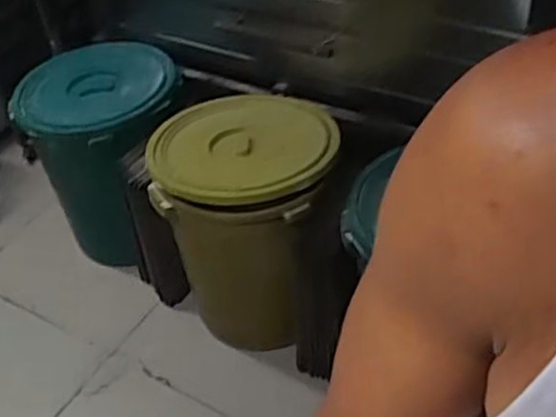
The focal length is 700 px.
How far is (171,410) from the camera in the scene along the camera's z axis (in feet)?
5.732

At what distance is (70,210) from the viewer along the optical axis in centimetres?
206.8

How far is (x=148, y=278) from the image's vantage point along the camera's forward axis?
203.7 cm

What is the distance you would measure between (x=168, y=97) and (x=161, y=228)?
0.350m

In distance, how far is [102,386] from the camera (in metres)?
1.798

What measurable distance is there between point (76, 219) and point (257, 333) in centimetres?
67.0

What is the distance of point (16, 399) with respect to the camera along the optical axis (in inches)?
69.12

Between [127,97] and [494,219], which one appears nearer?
[494,219]

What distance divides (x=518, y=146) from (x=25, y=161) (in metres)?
2.504

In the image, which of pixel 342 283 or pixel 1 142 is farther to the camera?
pixel 1 142

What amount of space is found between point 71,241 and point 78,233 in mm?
40

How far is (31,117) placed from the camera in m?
1.818

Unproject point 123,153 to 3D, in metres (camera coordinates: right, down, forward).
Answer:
(-0.392, -0.140, 1.768)

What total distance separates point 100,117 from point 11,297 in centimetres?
63.7

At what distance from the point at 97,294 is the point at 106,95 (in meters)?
0.575

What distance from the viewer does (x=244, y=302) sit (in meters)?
1.707

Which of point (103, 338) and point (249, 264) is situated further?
point (103, 338)

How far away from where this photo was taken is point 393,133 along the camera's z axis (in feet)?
5.359

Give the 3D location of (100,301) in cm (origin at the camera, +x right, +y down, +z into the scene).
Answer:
(-51.0, 26.8, 200.3)

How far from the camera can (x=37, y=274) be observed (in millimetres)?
2079

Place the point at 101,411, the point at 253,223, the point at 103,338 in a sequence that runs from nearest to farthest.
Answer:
the point at 253,223 → the point at 101,411 → the point at 103,338

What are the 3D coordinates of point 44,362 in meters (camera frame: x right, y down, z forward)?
(-0.624, 0.414, 1.858)

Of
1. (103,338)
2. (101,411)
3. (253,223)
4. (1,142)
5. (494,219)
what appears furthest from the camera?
(1,142)
